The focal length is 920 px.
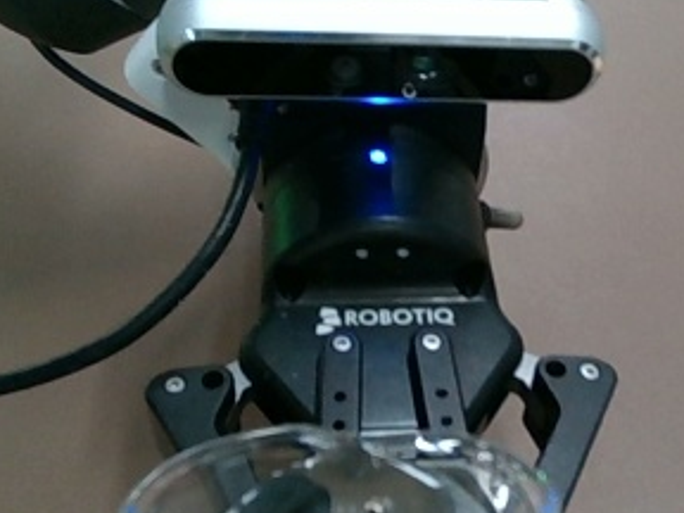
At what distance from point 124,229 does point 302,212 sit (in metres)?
0.226

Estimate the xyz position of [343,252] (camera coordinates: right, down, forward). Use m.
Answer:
(0.001, -0.001, 0.242)

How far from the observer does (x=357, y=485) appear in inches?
5.72

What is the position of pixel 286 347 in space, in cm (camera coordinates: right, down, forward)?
(-1.4, 2.3, 23.8)

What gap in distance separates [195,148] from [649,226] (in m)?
0.238

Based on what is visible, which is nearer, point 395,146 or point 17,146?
point 395,146

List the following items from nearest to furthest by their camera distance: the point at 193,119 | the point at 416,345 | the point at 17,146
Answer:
the point at 416,345
the point at 193,119
the point at 17,146

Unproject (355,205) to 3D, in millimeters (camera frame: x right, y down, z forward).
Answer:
(4, -13, 241)

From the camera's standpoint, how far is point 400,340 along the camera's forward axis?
0.237 m

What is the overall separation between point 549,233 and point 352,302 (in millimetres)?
201

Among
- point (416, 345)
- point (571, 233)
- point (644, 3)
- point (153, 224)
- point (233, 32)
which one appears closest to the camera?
point (233, 32)

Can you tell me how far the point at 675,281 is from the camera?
1.289ft

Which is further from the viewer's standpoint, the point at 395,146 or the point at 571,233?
the point at 571,233

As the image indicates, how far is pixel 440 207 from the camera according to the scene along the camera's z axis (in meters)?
0.243

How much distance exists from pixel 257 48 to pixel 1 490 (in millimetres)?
221

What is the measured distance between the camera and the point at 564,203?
0.437m

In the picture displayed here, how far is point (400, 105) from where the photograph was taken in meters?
0.251

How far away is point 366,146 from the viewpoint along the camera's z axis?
0.825ft

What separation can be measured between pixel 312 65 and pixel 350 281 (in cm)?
6.1

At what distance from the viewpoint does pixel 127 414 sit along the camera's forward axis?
0.372m

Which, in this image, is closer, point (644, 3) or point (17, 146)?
point (17, 146)

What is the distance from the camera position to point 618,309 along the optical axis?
384mm

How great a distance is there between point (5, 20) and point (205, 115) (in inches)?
3.47
